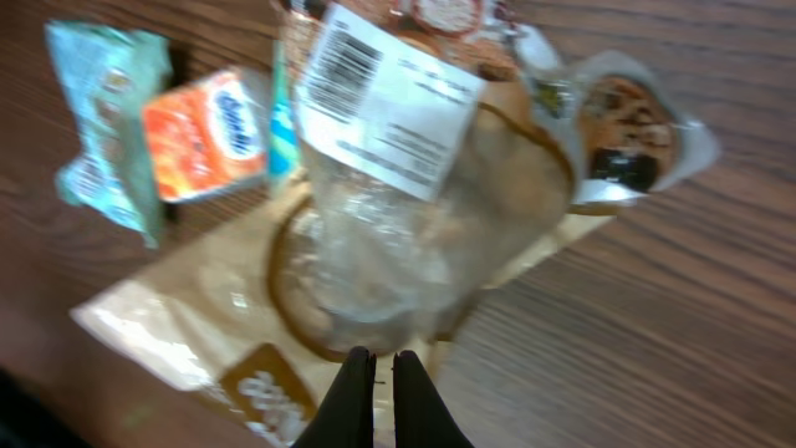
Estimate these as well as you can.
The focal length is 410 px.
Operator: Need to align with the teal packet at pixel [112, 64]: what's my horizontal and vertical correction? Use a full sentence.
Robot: Before approaching the teal packet at pixel [112, 64], the arm must first move 14.8 cm left and 6.0 cm up.
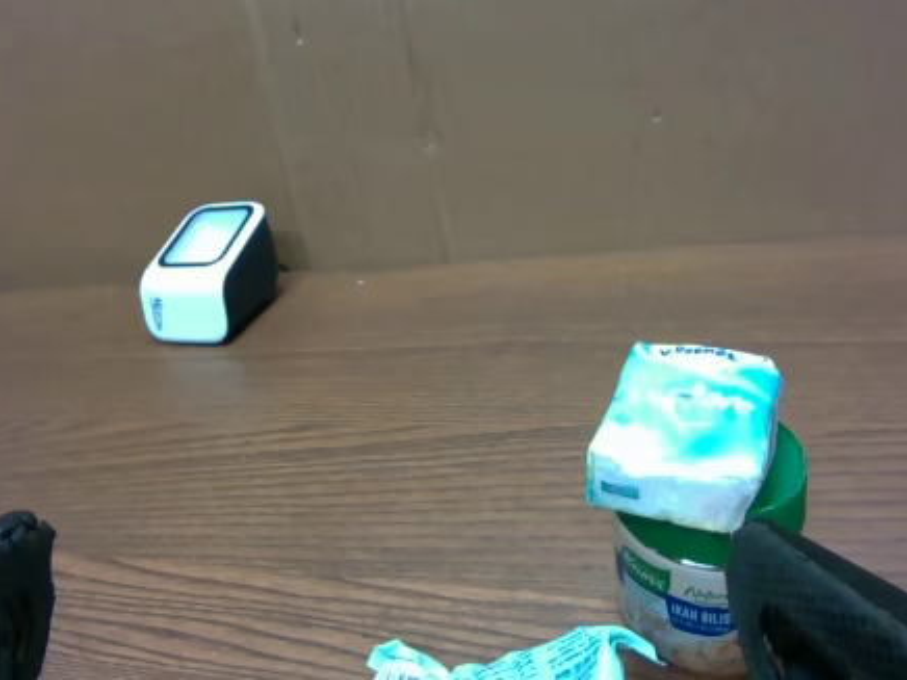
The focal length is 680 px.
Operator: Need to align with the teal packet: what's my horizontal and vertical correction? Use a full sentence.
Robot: Before approaching the teal packet, the arm must first move 5.8 cm right and 11.5 cm down.
